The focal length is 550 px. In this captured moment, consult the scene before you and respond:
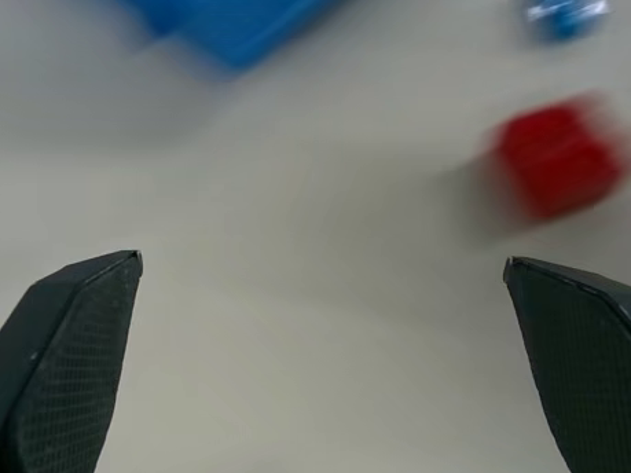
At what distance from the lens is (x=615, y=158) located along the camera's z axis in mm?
176

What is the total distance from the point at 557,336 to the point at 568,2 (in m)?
0.19

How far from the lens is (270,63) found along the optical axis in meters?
0.23

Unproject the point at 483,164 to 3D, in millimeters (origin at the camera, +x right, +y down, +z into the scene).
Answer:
(58, -25, 192)

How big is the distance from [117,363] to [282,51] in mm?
182

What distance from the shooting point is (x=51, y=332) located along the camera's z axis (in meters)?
0.06

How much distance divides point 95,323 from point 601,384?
7.0 cm

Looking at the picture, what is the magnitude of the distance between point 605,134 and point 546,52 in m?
0.05

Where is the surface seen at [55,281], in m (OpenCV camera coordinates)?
(-0.037, 0.006, 0.074)

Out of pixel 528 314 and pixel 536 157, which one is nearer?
pixel 528 314

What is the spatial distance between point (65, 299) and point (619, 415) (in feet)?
0.24

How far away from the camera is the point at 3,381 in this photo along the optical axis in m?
0.06

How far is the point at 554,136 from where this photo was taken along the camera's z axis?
18.1 cm

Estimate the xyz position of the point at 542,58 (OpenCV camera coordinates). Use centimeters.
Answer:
(8.8, -7.0, 21.6)

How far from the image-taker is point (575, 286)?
0.08m

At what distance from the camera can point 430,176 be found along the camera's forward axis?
191mm

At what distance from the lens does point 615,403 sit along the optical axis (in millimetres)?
72

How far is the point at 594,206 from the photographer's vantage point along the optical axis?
18.0 cm

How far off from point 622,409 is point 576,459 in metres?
0.01
